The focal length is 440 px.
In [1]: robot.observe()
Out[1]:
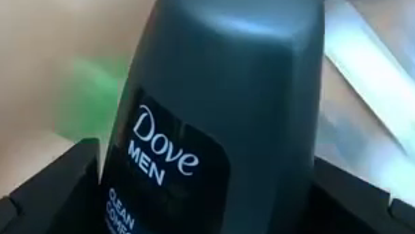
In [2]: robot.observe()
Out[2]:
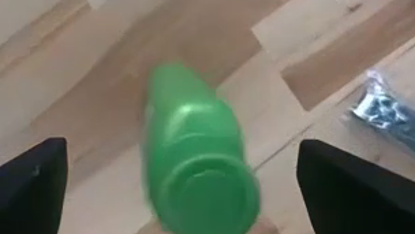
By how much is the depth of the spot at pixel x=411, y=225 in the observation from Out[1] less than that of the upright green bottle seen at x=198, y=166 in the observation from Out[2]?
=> 2.2 cm
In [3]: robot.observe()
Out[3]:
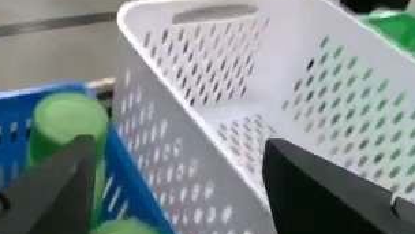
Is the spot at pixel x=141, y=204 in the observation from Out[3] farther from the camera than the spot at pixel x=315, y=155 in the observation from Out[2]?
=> yes
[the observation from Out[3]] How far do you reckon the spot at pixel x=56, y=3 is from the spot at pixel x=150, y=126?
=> ~199.1 cm
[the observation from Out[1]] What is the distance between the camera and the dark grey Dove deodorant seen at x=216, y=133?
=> ~6.9 cm
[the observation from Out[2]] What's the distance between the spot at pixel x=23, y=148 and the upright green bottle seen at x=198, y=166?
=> ~11.7 cm
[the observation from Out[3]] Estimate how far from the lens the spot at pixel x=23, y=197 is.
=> ~7.0 cm
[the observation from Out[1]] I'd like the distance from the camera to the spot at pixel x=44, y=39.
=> ~25.4 cm
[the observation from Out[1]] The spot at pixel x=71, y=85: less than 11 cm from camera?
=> no
